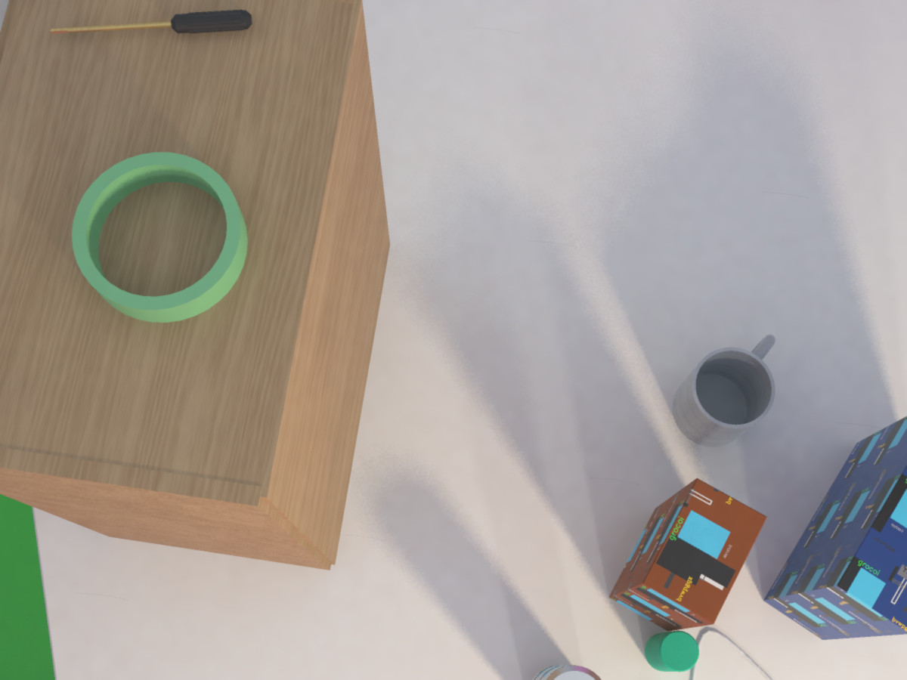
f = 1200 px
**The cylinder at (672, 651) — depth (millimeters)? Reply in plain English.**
The camera is separated from the cylinder at (672, 651) by 965 millimeters.

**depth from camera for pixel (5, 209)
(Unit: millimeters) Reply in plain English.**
The z-distance from the camera to pixel (5, 209) is 674 millimeters.

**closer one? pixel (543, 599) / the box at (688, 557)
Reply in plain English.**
From the camera's viewpoint, the closer of pixel (543, 599) and the box at (688, 557) is the box at (688, 557).

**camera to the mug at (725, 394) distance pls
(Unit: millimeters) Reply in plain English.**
The picture puts the mug at (725, 394) at a depth of 1093 millimeters.

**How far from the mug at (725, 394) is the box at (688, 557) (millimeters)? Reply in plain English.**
Measured point to point, the box at (688, 557) and the mug at (725, 394) are 252 millimeters apart.

